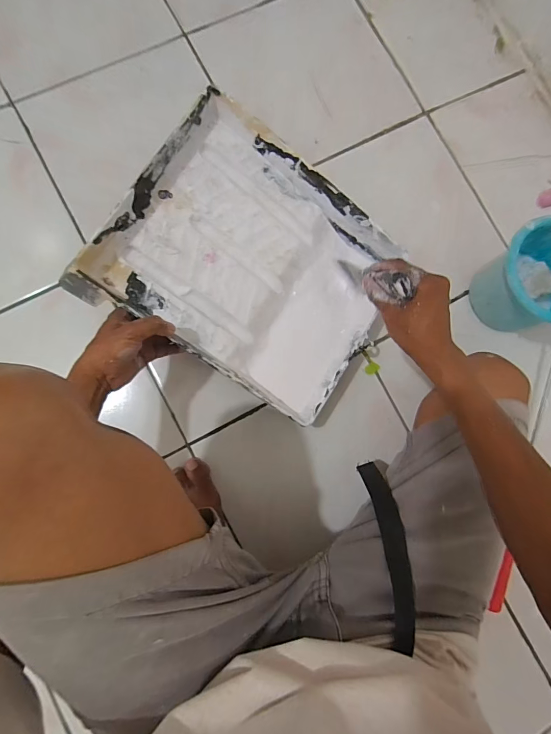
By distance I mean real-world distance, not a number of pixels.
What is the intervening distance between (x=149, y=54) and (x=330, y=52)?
0.31 m

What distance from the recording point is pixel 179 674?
0.25 m

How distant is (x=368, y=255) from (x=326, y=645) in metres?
0.49

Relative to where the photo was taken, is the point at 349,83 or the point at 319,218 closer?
the point at 319,218

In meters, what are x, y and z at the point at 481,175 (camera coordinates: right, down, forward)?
(0.373, -0.348, 0.656)

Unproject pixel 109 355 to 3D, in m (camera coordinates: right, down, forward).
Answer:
(-0.173, -0.012, 0.376)

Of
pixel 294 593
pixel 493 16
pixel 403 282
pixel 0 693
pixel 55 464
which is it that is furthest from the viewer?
pixel 493 16

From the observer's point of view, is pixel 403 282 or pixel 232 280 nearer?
pixel 403 282

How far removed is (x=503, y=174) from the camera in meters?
0.65

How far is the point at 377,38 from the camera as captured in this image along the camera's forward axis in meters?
0.65

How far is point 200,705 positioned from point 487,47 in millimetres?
1028

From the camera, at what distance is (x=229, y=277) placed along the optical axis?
1.592 ft

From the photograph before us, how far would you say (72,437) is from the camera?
0.613 ft

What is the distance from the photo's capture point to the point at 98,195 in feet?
1.88

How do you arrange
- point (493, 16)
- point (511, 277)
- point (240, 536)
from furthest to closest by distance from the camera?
point (493, 16) → point (240, 536) → point (511, 277)

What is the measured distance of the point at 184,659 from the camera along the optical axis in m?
0.25

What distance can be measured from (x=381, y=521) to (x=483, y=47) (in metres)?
0.86

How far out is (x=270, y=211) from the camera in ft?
1.65

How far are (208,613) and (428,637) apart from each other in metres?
0.21

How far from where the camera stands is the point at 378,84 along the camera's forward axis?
641 millimetres

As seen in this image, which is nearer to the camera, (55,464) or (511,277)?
(55,464)

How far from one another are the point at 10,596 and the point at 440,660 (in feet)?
1.14

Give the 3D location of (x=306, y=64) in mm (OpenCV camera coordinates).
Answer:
(54, -532, 636)
